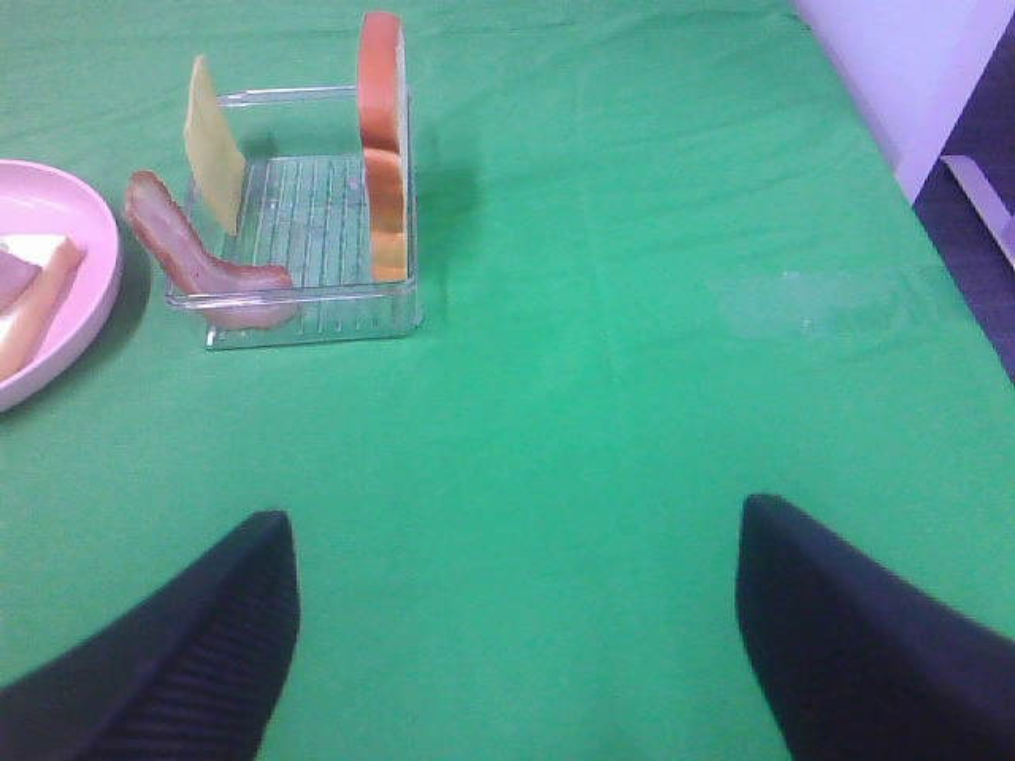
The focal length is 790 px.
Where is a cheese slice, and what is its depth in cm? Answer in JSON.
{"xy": [216, 159], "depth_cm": 50.6}
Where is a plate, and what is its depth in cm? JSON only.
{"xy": [43, 198], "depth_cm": 51.3}
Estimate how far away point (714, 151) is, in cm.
57.2
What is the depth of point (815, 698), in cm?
9.6
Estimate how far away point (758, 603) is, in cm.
11.2
